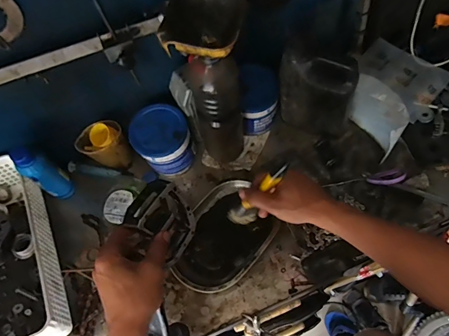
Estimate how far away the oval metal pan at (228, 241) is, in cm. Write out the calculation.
Edges: (249, 182), (173, 273)
Physical size ~ 21.7 cm
Size in pixels = sqrt((249 - 173)**2 + (273 - 182)**2) = 119 px
Focal length ~ 360 px
Distance = focal length * physical size / size in pixels = 360 * 21.7 / 119 = 65.6 cm
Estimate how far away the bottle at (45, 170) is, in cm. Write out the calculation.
Edges: (10, 151), (73, 195)
Physical size ~ 13.6 cm
Size in pixels = sqrt((73 - 10)**2 + (195 - 151)**2) = 77 px
Distance = focal length * physical size / size in pixels = 360 * 13.6 / 77 = 63.6 cm
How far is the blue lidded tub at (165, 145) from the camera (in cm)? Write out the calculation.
Edges: (162, 104), (162, 175)
Physical size ~ 13.6 cm
Size in pixels = 175 - 104 = 71 px
Distance = focal length * physical size / size in pixels = 360 * 13.6 / 71 = 69.0 cm
